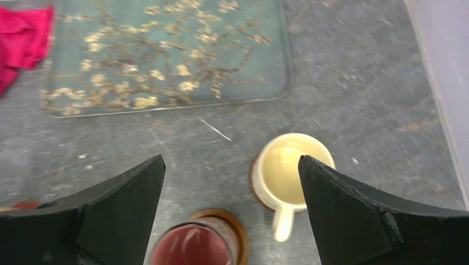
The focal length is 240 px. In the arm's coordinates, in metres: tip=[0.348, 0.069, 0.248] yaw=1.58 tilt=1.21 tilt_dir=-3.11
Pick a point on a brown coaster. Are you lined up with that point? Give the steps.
Brown coaster: at (219, 213)
Going straight down, the gripper lands at: (241, 191)
Gap right in the picture: about -0.033 m
Gap up in the picture: about -0.033 m
Picture right, in the arm's axes = (cos(yaw), sin(yaw)) = (cos(1.58), sin(1.58)) = (-0.009, 1.000)
Picture up, in the arm's axes = (-sin(yaw), cos(yaw)) = (-1.000, -0.009)
Move = gap right * picture right + gap up * picture up = -0.033 * (-0.009, 1.000) + (-0.033) * (-1.000, -0.009) = (0.033, -0.033) m
Target = tip + move = (0.348, 0.069) + (0.033, -0.033) = (0.381, 0.036) m
Distance to move = sqrt(0.033^2 + (-0.033)^2) = 0.047 m
Lined up (within 0.02 m)? 0.047 >= 0.02, so no
